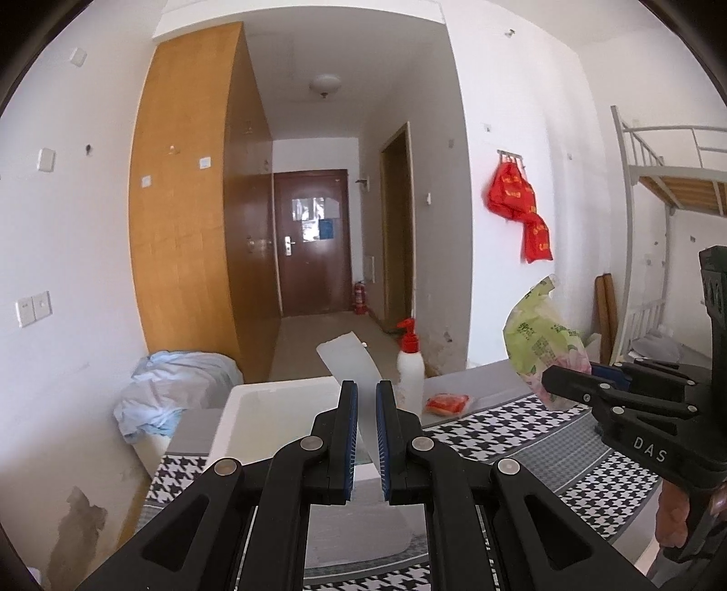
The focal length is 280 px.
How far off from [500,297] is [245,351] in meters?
1.516

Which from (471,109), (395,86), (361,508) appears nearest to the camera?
(361,508)

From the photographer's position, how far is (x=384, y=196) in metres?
2.661

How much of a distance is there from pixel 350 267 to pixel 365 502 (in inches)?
150.97

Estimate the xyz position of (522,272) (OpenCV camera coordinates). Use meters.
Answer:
(0.956, -0.265, 1.505)

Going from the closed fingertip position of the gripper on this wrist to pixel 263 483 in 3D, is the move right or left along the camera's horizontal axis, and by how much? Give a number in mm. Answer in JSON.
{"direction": "left", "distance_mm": 27}

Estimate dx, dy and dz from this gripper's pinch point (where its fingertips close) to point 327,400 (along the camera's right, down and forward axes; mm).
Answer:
(-46, 67, 196)

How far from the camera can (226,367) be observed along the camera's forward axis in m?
1.254

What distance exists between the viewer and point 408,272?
2571mm

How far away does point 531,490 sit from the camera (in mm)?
50

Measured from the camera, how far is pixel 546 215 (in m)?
1.447

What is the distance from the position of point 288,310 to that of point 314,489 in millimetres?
3949

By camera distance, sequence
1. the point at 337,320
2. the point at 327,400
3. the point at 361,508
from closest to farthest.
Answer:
the point at 361,508 < the point at 327,400 < the point at 337,320

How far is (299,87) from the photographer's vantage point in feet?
6.221

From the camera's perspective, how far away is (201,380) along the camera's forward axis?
1.082 meters

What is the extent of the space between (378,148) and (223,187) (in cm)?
211.9

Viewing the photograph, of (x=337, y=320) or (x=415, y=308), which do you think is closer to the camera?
(x=415, y=308)

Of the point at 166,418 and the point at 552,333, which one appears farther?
the point at 166,418

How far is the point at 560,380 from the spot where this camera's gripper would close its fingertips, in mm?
124

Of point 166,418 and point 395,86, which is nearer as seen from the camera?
point 166,418

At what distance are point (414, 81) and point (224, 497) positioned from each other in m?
2.479

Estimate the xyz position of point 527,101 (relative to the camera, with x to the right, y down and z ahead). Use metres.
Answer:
(1.076, -1.430, 1.209)

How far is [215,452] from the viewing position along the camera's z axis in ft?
0.649

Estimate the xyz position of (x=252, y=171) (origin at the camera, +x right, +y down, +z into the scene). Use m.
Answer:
(-0.904, -1.163, 1.895)

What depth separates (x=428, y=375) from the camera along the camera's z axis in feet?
6.966

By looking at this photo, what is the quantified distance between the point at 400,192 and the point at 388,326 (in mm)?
1446

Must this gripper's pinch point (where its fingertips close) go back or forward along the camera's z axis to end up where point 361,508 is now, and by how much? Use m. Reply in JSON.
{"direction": "forward", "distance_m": 0.057}
